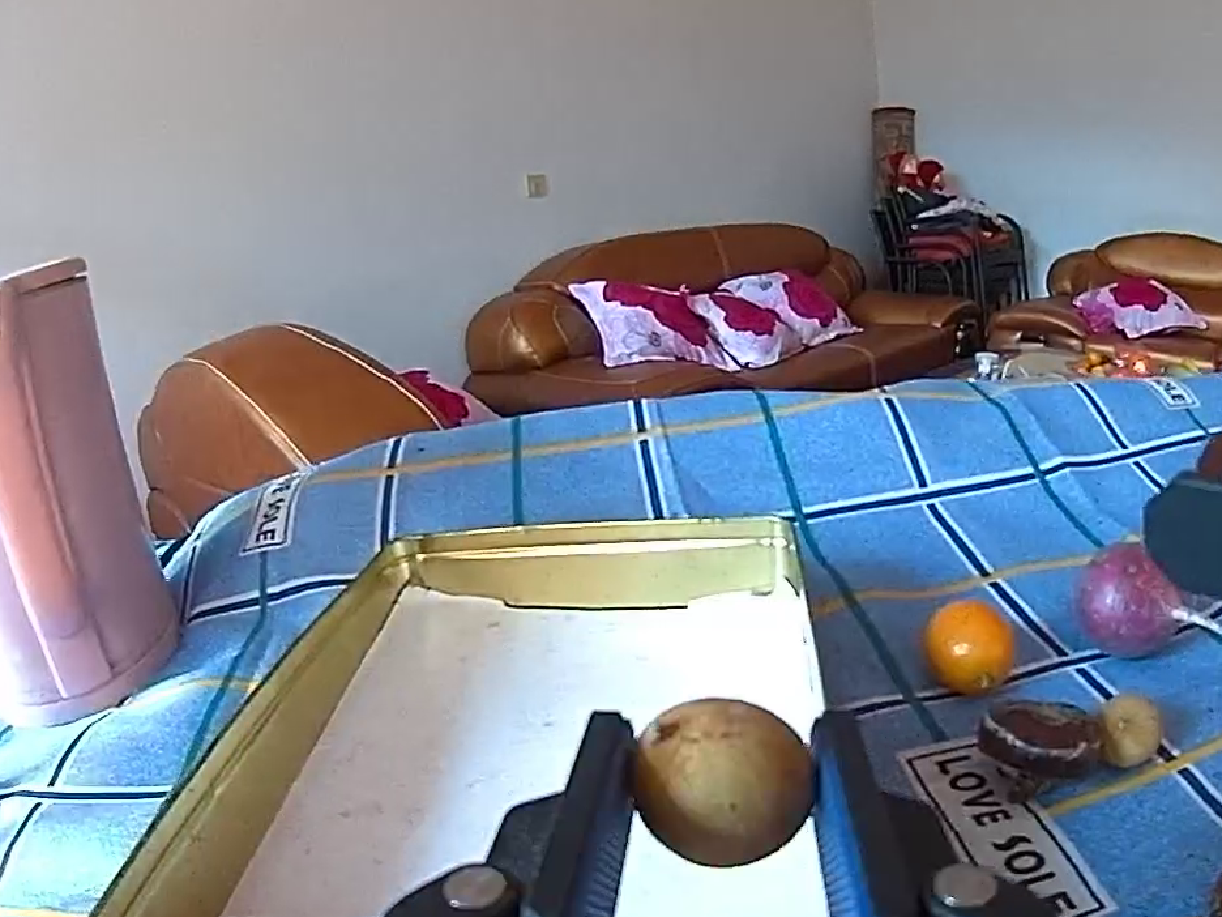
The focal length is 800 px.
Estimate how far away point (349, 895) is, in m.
0.213
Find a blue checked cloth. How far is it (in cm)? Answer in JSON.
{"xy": [1004, 451], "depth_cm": 46.6}
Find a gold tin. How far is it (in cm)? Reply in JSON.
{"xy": [430, 562], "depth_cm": 37.1}
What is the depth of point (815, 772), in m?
0.108
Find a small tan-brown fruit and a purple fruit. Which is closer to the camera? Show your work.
Small tan-brown fruit: at (723, 780), depth: about 10.2 cm
Purple fruit: at (1128, 601), depth: about 29.5 cm
Compare the depths: 10.2 < 29.5
Answer: small tan-brown fruit
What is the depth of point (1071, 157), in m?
3.616
